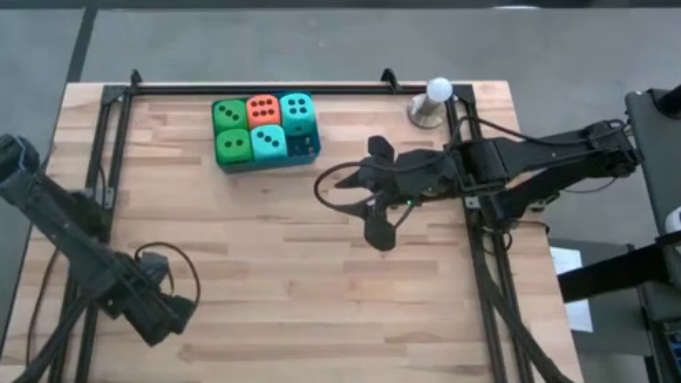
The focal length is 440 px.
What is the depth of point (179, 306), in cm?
78.3
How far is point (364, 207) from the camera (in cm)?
70.2
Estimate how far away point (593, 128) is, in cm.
64.2
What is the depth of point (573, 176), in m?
0.754
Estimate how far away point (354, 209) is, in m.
0.721
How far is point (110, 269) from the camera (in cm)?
63.7
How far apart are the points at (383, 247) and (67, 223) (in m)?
0.479
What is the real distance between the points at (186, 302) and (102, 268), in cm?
20.4
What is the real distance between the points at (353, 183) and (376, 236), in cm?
12.9
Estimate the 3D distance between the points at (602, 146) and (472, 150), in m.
0.188
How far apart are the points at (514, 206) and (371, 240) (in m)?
0.382
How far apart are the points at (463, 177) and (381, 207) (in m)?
0.142
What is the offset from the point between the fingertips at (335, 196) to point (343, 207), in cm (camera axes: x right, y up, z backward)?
1.0, -1.5, 3.3
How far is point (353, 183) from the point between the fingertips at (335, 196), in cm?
4.0
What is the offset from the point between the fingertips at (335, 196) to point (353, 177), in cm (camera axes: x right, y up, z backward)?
2.8, 3.5, 1.8
